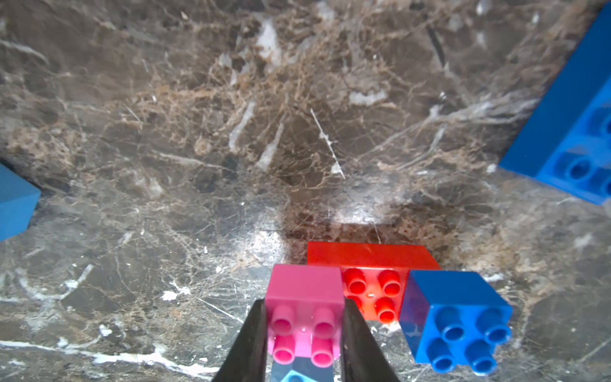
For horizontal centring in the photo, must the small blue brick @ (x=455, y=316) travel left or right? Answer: left
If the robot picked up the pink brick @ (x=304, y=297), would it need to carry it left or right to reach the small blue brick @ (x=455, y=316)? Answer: right
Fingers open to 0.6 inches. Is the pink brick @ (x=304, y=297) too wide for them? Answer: yes
